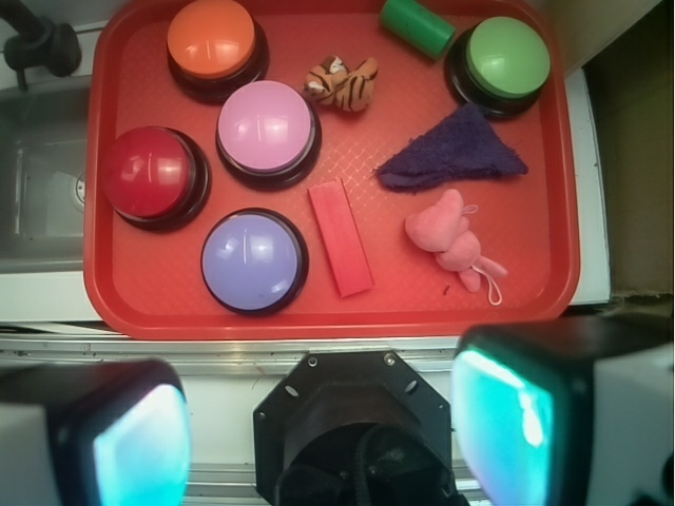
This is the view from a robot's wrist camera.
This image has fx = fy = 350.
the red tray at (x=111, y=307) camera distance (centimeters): 28.0
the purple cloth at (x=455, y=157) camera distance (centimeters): 27.3
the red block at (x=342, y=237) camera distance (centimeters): 27.8
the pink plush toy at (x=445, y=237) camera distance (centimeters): 24.8
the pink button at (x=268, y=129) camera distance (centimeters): 25.8
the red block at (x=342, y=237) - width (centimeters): 2.9
